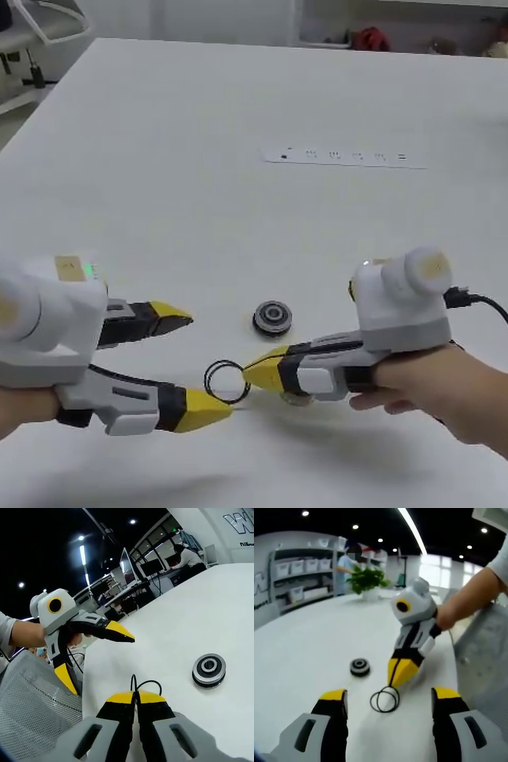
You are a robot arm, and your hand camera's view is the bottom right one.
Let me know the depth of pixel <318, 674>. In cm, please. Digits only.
21.2
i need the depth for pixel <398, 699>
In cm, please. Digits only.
16.4
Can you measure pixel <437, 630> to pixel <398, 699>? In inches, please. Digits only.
5.4
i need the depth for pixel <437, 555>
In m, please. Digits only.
3.619
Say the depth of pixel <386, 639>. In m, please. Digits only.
0.349
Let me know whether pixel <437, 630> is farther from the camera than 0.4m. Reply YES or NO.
NO
